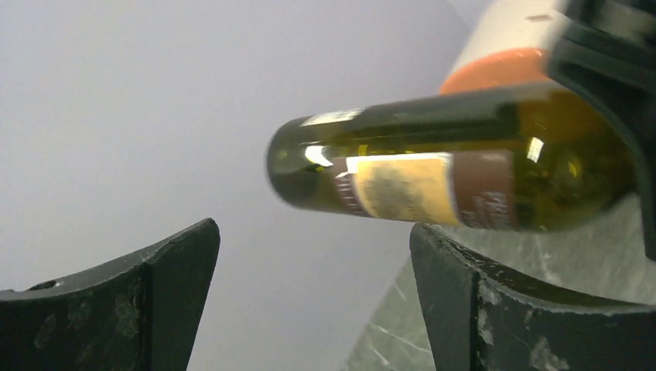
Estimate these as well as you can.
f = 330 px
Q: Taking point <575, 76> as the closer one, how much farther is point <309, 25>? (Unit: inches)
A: 19.3 in
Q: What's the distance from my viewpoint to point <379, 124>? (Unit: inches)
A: 7.4 in
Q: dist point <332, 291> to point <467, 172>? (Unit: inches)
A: 20.4 in
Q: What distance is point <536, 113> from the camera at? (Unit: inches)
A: 5.6 in
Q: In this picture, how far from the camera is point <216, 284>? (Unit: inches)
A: 21.7 in
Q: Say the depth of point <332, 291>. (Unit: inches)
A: 24.7 in
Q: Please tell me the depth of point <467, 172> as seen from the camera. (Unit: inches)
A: 6.0 in
